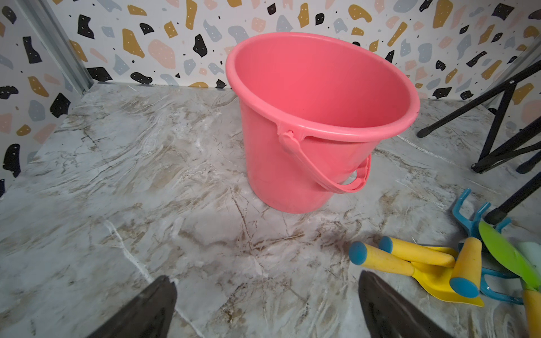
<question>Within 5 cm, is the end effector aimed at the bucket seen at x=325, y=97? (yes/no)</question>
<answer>no</answer>
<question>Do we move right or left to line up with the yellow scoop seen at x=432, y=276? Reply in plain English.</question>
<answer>From what I can see, right.</answer>
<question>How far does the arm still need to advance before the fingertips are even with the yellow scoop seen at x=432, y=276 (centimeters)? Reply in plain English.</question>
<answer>11.4 cm more.</answer>
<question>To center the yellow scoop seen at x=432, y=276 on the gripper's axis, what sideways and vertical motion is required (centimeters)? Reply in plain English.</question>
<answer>Move the gripper 23.2 cm to the right and 14.8 cm down.</answer>
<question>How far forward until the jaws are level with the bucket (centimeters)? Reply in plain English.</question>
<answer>Roughly 27.1 cm.</answer>
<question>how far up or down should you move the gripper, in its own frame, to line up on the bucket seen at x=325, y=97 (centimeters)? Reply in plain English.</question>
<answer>The gripper's vertical error to the bucket seen at x=325, y=97, expressed in its own frame, is 5.5 cm up.</answer>
